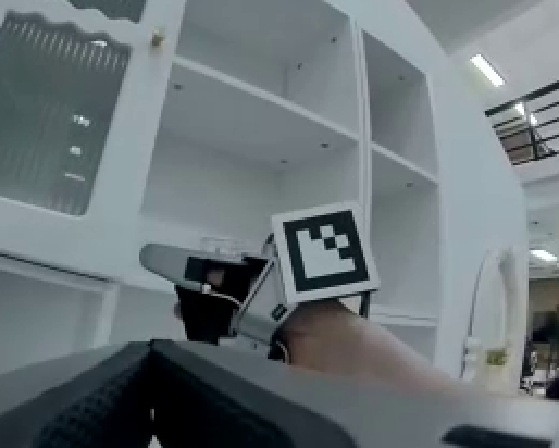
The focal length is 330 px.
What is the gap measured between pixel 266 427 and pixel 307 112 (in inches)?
22.17

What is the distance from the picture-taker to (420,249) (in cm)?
82.1

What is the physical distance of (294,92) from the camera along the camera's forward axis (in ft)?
2.747

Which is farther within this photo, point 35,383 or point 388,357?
point 388,357

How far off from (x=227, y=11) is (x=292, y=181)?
0.424 m

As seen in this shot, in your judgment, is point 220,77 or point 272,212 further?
point 272,212

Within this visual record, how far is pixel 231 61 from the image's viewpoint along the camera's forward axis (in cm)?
76.8

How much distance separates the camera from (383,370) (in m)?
0.247

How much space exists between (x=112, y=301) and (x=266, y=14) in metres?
0.693

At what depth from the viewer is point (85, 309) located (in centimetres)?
51.4

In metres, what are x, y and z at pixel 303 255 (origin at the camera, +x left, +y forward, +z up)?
(-0.017, 0.240, -0.022)

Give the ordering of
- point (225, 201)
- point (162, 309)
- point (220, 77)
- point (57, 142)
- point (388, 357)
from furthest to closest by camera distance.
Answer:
1. point (225, 201)
2. point (162, 309)
3. point (220, 77)
4. point (57, 142)
5. point (388, 357)

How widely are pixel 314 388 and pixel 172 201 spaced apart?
596mm

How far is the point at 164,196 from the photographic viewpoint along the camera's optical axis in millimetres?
626

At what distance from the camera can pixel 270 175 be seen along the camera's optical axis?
0.794 metres

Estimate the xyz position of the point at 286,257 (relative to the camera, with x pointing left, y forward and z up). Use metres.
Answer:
(-0.005, 0.239, -0.023)

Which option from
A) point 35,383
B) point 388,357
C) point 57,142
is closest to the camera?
point 35,383

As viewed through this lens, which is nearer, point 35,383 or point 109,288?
point 35,383

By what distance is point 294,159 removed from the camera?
2.457ft

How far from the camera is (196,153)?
678 millimetres

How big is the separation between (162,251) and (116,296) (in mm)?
135

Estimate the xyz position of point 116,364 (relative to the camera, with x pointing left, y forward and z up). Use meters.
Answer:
(0.045, 0.088, -0.044)

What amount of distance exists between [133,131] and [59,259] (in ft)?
0.589
